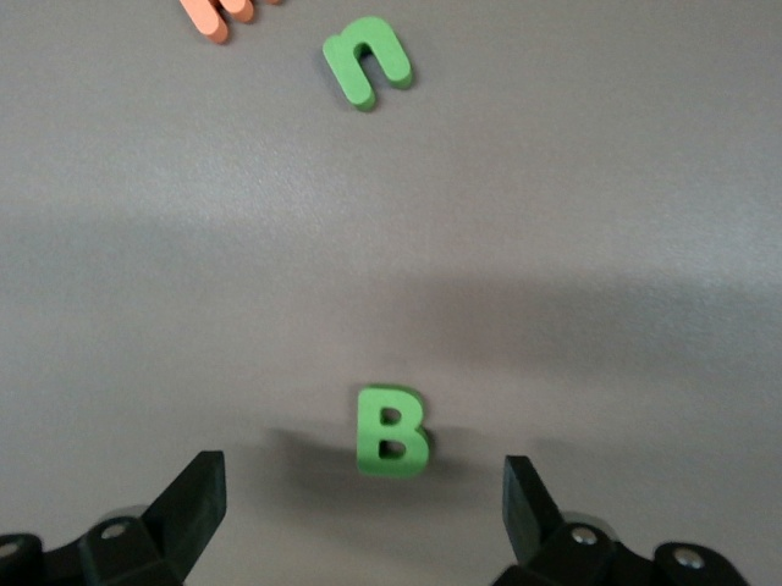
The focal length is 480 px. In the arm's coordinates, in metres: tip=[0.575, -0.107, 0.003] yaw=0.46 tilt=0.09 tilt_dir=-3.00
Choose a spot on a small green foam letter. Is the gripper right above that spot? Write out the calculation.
Small green foam letter: at (392, 436)
Going straight down, the gripper lands at: (365, 476)
Error right in the image ~ 0.009 m
Error up in the image ~ 0.014 m
Image right, in the arm's axes = (cos(yaw), sin(yaw)) = (cos(0.46), sin(0.46)) = (0.896, 0.444)
Image up, in the arm's axes = (-sin(yaw), cos(yaw)) = (-0.444, 0.896)
Move = error right * image right + error up * image up = 0.009 * (0.896, 0.444) + 0.014 * (-0.444, 0.896) = (0.002, 0.017) m
New position = tip + move = (0.575, -0.107) + (0.002, 0.017) = (0.577, -0.090) m
Length of the move = sqrt(0.002**2 + 0.017**2) = 0.017 m
Lined up (within 0.02 m)? 0.017 < 0.02, so yes
